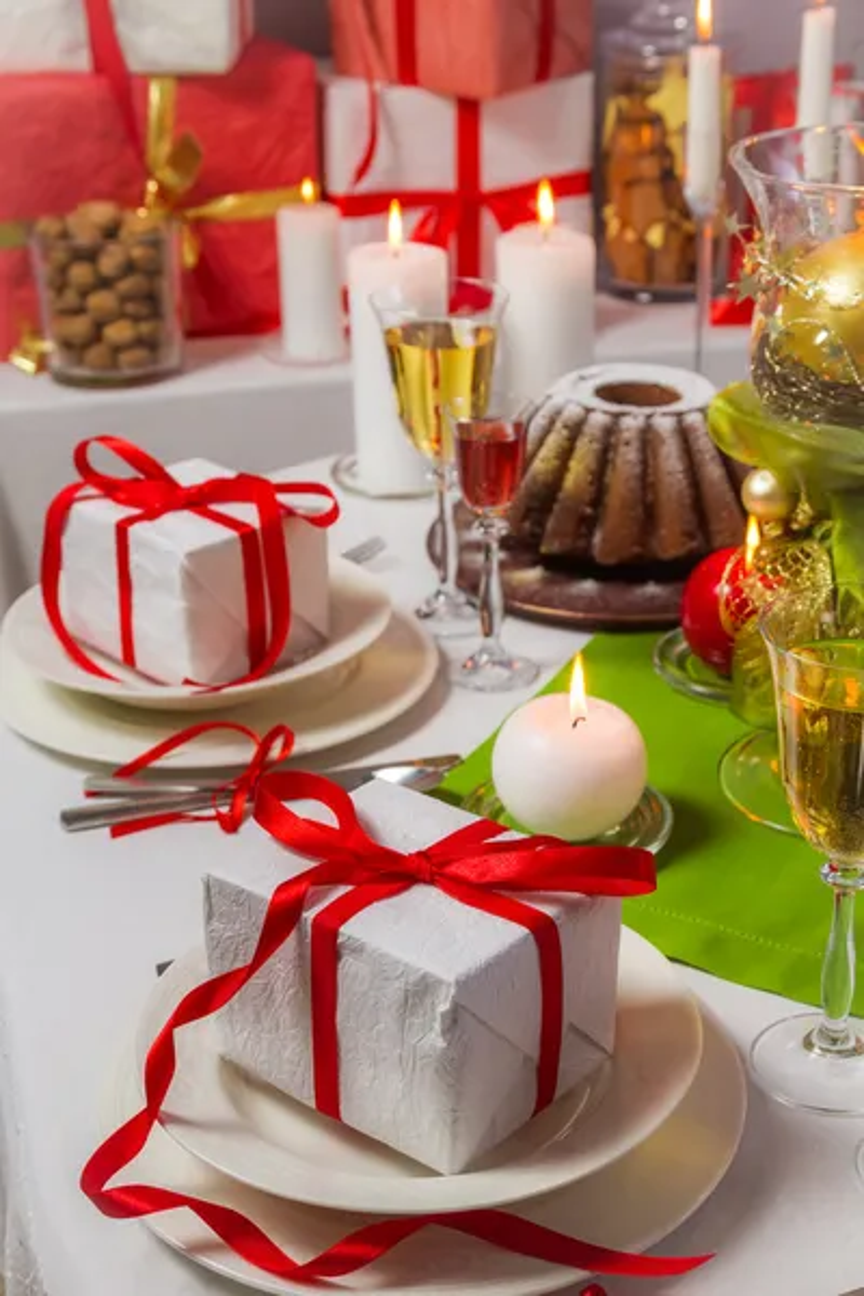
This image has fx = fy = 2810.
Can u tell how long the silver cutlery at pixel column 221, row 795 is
around 0.20 m

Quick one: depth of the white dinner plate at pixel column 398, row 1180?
around 1.06 m

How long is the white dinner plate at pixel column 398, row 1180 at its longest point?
around 0.21 m

